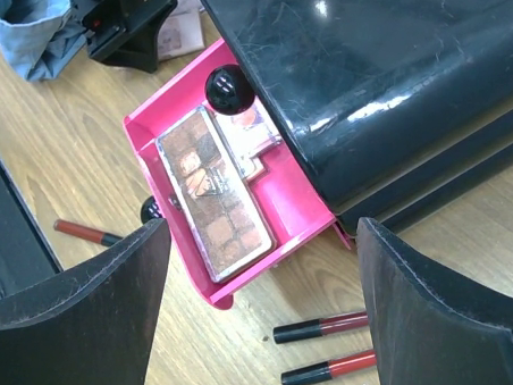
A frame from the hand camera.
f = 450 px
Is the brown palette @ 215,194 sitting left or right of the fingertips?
left
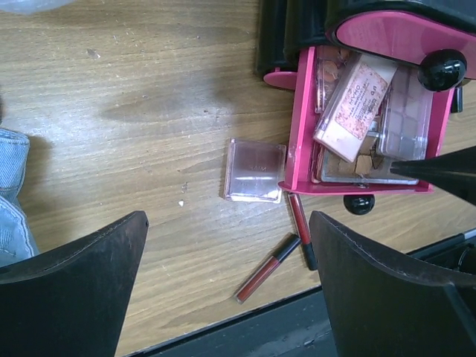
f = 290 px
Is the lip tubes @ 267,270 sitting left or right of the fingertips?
right
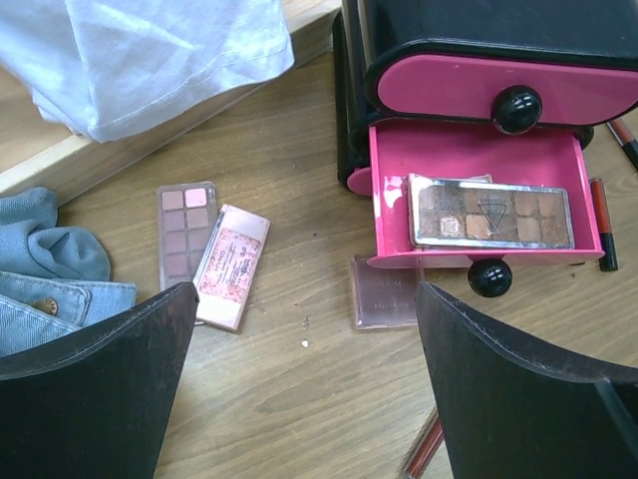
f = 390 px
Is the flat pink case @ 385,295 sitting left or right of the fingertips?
right
